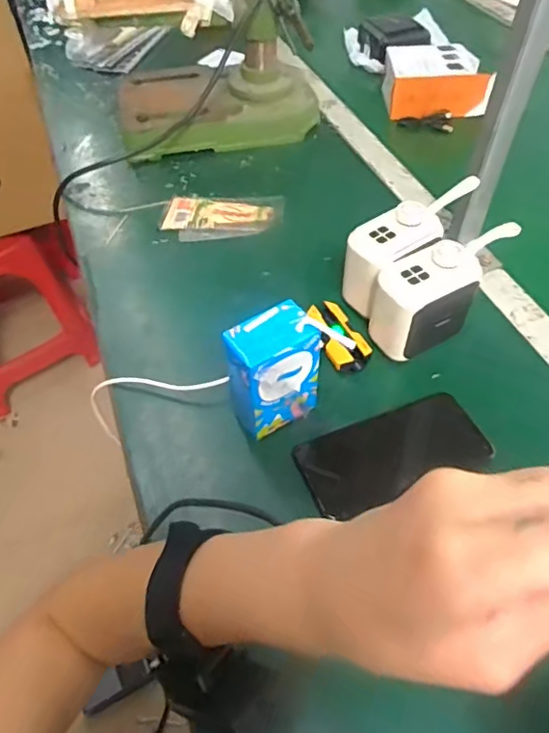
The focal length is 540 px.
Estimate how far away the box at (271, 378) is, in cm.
44.3
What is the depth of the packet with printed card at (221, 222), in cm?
65.1
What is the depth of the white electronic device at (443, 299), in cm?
49.8
